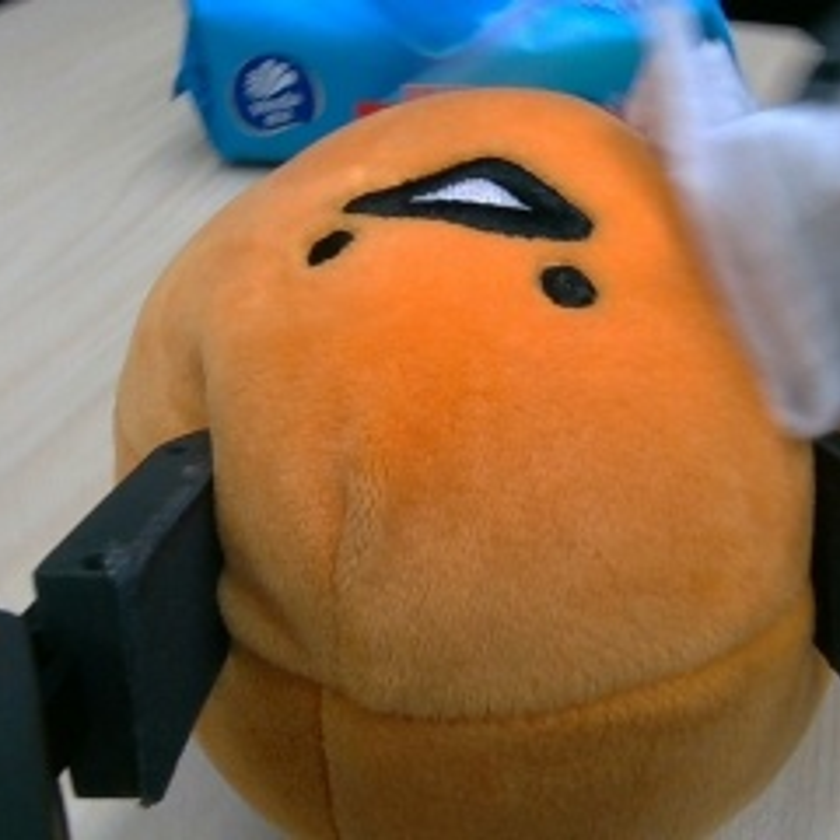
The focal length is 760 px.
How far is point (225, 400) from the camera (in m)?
0.079
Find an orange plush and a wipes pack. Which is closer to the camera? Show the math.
Orange plush: pixel (439, 341), depth ≈ 7.3 cm
Wipes pack: pixel (292, 64), depth ≈ 27.1 cm
Compare the depths: 7.3 < 27.1
Closer to the camera: orange plush
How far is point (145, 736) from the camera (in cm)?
6.8
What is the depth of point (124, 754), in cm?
6.8
